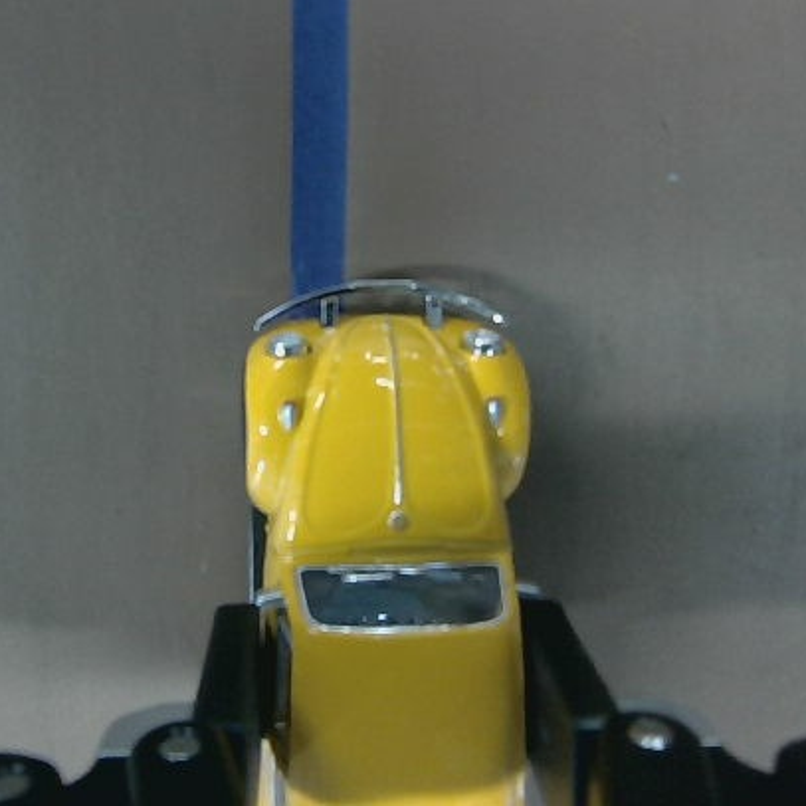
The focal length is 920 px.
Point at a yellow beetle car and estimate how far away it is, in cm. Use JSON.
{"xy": [391, 395], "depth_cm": 14.5}
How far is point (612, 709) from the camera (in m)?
0.122
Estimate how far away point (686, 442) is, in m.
0.178
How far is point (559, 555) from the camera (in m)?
0.178
